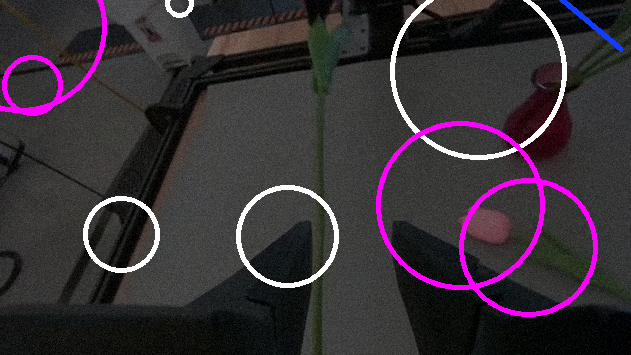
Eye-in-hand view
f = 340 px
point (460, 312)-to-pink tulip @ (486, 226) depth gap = 26.4 centimeters.
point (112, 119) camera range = 224.4 centimeters.
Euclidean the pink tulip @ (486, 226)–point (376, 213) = 11.8 centimeters.
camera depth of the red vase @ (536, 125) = 35.1 centimeters.
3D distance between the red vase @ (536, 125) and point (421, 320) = 35.3 centimeters.
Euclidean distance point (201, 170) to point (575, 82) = 47.2 centimeters.
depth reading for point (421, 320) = 8.3 centimeters.
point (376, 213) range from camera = 39.2 centimeters.
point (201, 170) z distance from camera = 51.5 centimeters.
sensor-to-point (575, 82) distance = 30.0 centimeters.
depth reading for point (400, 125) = 45.4 centimeters.
